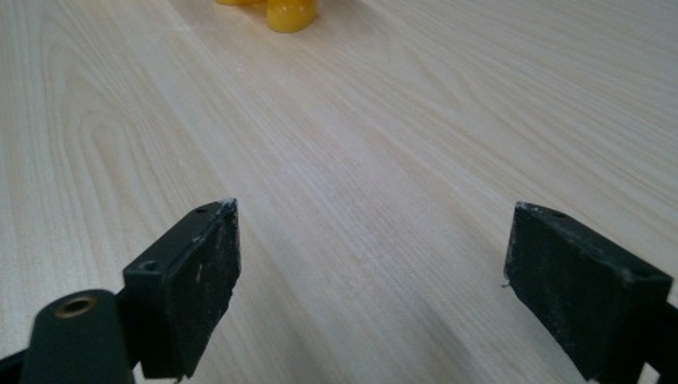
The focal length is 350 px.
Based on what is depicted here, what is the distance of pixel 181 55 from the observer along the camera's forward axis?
0.714 ft

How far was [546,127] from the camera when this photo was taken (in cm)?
19.0

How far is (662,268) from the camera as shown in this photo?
0.139m

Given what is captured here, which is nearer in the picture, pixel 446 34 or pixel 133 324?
pixel 133 324

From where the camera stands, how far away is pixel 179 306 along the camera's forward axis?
0.064 m

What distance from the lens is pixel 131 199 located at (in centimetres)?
15.0

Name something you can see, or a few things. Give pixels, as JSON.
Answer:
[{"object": "orange bowl", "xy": [290, 15]}]

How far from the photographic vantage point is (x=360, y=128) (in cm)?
18.2

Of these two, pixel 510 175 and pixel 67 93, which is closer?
pixel 510 175

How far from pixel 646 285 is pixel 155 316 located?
0.286ft

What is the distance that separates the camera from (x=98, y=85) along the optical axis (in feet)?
0.645

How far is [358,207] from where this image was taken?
15.1cm

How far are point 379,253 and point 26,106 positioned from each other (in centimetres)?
20.1

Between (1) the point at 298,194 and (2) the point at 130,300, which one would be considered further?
(1) the point at 298,194

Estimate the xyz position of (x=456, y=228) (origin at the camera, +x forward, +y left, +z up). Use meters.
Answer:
(0.147, -0.050, -0.015)

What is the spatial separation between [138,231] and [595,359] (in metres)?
0.151

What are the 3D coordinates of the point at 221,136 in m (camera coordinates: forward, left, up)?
(0.175, 0.059, 0.028)

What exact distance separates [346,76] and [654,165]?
0.169 metres
